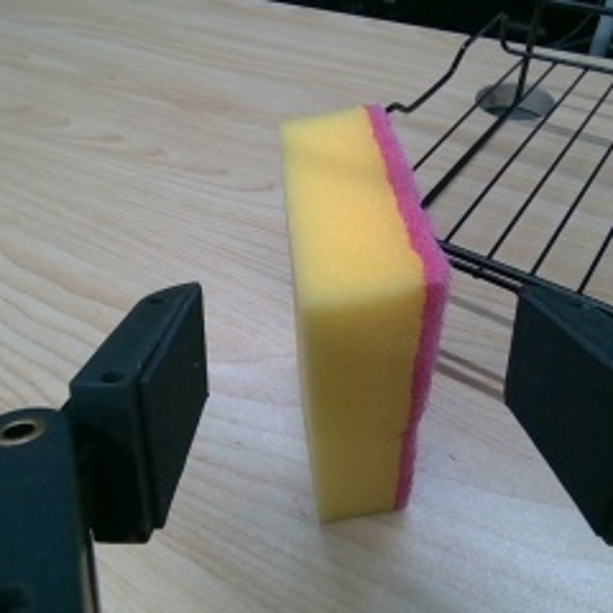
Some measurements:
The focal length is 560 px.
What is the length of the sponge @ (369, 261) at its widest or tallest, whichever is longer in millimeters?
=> about 124 millimeters
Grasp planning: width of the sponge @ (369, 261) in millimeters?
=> about 29 millimeters
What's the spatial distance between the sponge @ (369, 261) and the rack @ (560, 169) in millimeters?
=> about 245 millimeters
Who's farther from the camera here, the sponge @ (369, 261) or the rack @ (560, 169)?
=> the rack
